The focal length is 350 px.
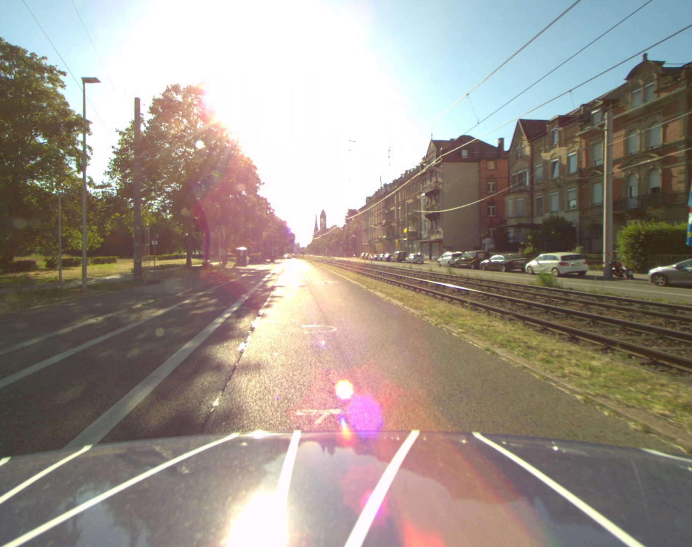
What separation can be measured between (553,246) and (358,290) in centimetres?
2992

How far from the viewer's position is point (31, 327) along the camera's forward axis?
719 centimetres

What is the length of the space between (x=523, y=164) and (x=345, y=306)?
43.7 metres

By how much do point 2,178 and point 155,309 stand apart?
61.0 feet

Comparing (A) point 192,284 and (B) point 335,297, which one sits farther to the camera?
(A) point 192,284

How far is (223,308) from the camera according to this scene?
10.6 meters

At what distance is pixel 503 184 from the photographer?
54.6 meters

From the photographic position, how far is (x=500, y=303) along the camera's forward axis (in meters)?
11.5

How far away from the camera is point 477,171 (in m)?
54.2

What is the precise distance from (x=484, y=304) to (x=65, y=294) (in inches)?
578

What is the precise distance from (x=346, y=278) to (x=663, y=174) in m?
26.9

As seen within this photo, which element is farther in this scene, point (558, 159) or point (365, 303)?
point (558, 159)

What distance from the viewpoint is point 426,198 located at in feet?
200

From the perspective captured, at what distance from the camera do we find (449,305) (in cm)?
1093

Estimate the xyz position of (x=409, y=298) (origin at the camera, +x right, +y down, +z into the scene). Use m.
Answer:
(1.90, 0.78, 11.52)

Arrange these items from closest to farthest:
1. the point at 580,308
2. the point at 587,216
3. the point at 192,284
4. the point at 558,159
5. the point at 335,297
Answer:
the point at 580,308, the point at 335,297, the point at 192,284, the point at 587,216, the point at 558,159

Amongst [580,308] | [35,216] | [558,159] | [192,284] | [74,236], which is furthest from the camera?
[558,159]

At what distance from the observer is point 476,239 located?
2159 inches

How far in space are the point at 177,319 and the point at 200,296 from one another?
525 cm

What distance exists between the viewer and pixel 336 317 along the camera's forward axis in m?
8.71

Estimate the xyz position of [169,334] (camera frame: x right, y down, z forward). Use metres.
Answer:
(-3.86, 1.32, 7.18)

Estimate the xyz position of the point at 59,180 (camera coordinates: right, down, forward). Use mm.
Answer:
(-22454, -7226, 24071)

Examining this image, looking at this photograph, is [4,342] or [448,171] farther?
[448,171]
